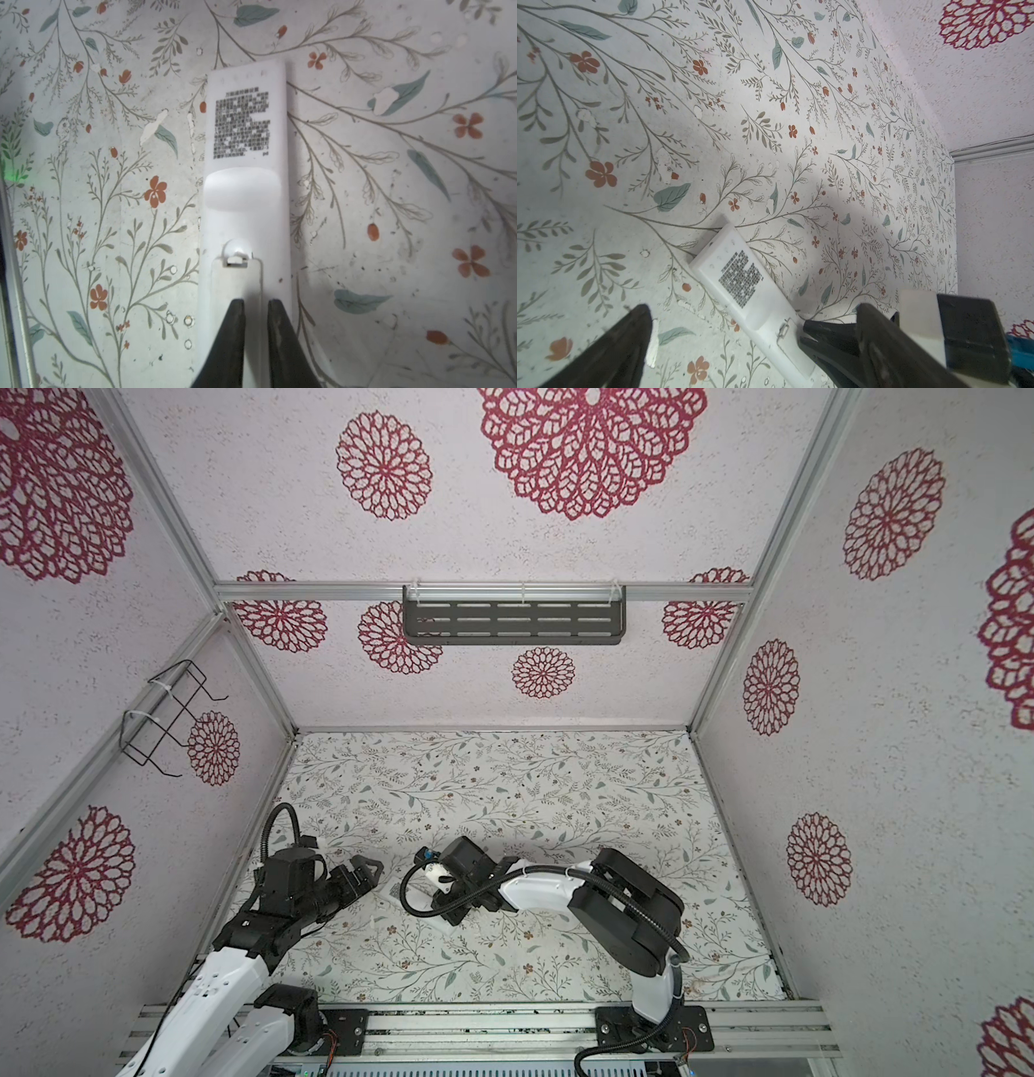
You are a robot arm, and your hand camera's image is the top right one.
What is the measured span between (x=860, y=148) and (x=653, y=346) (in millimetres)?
377

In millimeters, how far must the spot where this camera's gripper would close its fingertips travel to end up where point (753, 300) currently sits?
109

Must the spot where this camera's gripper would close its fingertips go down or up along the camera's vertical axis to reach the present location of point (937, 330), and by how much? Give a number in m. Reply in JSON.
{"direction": "down", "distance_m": 0.031}

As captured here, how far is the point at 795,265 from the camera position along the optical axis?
0.260 metres

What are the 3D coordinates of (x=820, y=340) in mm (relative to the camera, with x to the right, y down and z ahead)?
(43, 135, 221)

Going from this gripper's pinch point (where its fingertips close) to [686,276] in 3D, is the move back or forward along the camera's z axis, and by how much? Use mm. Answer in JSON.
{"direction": "forward", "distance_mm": 82}

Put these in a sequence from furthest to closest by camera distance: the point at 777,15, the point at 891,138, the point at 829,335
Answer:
the point at 891,138 > the point at 777,15 > the point at 829,335

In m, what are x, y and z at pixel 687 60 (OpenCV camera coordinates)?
(-0.082, -0.116, 0.193)

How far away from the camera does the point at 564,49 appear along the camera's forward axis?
0.444 ft

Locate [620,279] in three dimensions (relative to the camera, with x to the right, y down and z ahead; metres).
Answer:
(-0.110, 0.057, 0.146)

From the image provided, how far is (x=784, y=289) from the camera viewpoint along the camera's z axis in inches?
9.68

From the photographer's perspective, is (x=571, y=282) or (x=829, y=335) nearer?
(x=571, y=282)

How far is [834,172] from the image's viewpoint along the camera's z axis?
32.9 centimetres

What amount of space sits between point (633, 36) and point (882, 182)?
0.423m

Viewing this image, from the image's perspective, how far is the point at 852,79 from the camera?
1.283 feet

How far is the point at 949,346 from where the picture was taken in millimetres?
147

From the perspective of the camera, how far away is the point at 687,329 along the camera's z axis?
6.82 inches

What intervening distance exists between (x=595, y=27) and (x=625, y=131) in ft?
0.244

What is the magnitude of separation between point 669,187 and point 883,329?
0.538ft

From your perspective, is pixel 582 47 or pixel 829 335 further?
pixel 829 335

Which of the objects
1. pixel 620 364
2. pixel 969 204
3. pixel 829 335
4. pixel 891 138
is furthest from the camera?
pixel 969 204

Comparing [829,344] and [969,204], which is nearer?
[829,344]

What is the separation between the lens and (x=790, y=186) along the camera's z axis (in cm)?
26.6

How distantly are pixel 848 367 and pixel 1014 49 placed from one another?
0.696 metres

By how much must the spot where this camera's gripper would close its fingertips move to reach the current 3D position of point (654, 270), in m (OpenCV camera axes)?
(-0.084, 0.006, 0.067)

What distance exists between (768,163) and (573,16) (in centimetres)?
19.2

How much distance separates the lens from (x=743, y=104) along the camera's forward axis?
0.759 feet
